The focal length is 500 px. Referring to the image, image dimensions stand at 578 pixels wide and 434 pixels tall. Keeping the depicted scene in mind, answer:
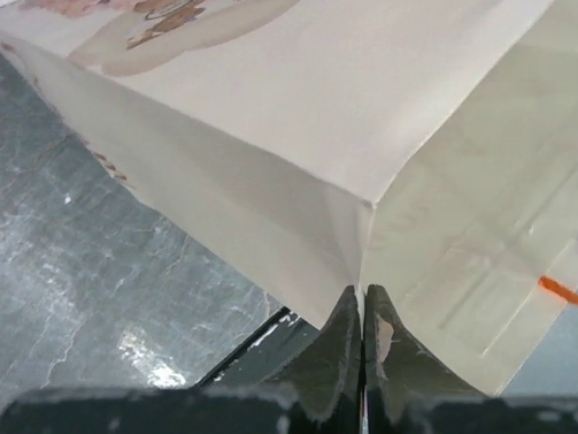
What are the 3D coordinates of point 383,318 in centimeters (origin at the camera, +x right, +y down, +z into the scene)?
(2.1, 2.3, 10.9)

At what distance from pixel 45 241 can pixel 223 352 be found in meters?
0.147

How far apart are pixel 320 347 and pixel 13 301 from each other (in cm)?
31.2

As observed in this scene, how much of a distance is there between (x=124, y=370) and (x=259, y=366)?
99 mm

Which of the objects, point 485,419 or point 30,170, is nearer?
point 485,419

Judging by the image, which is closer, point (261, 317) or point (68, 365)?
point (68, 365)

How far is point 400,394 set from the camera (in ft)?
0.227

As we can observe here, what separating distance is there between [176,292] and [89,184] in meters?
0.095

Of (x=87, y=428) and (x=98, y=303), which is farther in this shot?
(x=98, y=303)

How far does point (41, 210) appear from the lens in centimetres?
34.7

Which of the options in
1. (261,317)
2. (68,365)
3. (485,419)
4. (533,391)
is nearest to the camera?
(485,419)

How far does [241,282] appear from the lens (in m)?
0.396

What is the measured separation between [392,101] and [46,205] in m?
0.300

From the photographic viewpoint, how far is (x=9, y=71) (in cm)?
33.3

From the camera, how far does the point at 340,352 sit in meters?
0.091

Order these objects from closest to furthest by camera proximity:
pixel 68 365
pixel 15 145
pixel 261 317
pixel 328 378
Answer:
pixel 328 378, pixel 15 145, pixel 68 365, pixel 261 317

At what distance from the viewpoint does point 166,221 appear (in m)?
0.375

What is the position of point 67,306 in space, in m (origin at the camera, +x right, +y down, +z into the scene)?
(-0.146, 0.060, 0.359)

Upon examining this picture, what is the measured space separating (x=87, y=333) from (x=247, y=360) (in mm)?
117

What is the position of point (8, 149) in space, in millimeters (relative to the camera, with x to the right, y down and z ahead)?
(-169, -41, 337)

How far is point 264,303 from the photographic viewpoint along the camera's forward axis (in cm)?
40.5

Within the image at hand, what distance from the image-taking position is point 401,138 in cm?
9.7

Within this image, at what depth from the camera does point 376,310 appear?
11.4 cm
